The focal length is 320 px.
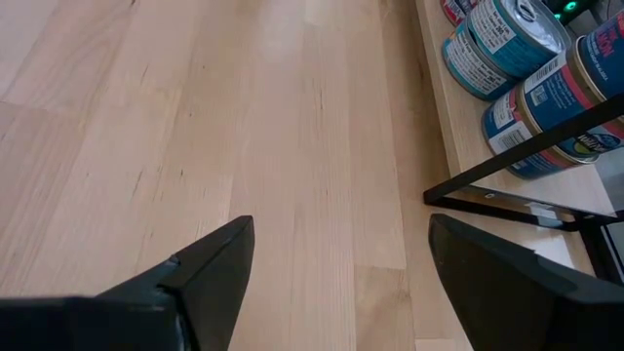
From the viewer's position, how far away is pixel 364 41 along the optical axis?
345 millimetres

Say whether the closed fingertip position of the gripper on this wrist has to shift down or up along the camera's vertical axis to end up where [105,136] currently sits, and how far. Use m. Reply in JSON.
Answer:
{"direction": "up", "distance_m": 0.044}

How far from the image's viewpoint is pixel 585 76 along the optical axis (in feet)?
0.674

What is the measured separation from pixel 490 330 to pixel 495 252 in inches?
0.76

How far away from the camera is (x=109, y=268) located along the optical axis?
0.570 feet

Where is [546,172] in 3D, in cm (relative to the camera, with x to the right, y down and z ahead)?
(19.4, -0.3, 26.0)

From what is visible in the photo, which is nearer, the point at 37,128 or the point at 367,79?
the point at 37,128

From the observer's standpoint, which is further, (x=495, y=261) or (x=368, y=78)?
(x=368, y=78)

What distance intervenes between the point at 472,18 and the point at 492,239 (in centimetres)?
25.8

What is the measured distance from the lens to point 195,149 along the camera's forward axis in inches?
8.71

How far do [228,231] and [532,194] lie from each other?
0.914ft

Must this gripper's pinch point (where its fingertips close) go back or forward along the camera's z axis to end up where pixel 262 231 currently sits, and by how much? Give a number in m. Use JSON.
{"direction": "forward", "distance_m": 0.106}

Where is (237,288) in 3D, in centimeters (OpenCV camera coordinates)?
(-2.1, 3.2, 9.0)

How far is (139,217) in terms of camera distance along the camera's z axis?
190 mm

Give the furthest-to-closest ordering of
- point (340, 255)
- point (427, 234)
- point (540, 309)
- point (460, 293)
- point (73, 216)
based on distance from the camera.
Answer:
point (427, 234) → point (340, 255) → point (73, 216) → point (460, 293) → point (540, 309)

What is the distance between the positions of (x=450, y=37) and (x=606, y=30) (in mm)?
118

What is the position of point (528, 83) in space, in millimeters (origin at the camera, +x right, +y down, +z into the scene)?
(169, -71, 245)

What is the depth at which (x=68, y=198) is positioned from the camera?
0.180 meters

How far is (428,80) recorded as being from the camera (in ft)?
1.165

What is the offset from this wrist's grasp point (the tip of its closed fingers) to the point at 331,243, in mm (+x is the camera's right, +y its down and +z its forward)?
(4, 31, 122)

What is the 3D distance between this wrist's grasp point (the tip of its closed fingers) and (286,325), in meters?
0.117

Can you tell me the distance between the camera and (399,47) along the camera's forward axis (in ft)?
1.196

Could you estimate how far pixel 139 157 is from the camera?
0.671 feet

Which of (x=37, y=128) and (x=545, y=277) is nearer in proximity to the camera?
(x=545, y=277)

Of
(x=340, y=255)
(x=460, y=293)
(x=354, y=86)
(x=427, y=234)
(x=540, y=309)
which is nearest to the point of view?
(x=540, y=309)

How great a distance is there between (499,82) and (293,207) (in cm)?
21.0

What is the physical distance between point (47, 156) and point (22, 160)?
11 mm
